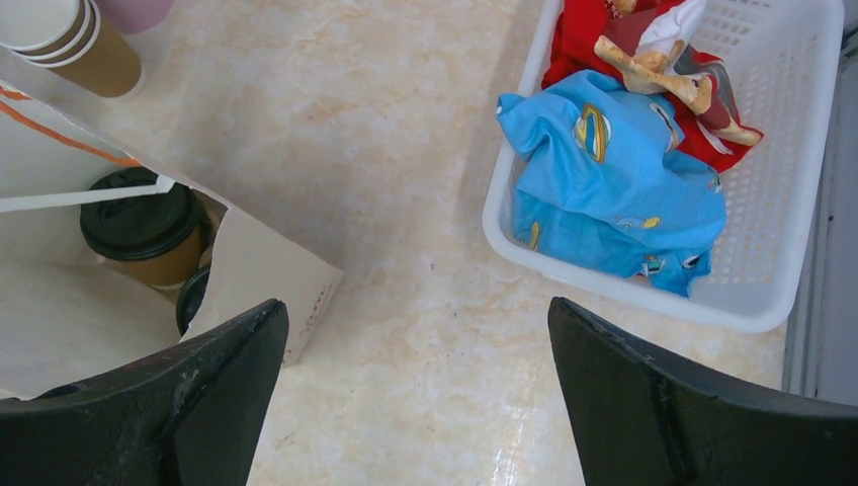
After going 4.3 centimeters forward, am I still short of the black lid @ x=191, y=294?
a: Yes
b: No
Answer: a
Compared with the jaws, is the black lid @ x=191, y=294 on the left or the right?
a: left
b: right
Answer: a
